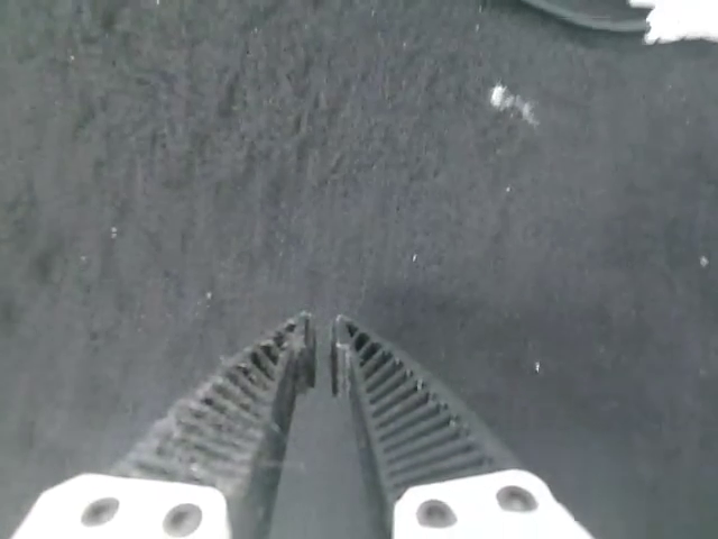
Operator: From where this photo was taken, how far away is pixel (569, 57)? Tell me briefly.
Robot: The z-distance from the camera to pixel (569, 57) is 15.2 centimeters.
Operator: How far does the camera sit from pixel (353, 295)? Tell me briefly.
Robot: The estimated depth of pixel (353, 295) from the camera is 14.8 centimeters.
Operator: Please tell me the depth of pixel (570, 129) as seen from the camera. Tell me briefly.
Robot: The distance between the lens and pixel (570, 129) is 15.1 centimeters.
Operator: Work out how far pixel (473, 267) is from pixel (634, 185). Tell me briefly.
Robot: Straight-line distance, pixel (473, 267) to pixel (634, 185): 5.3 centimeters.
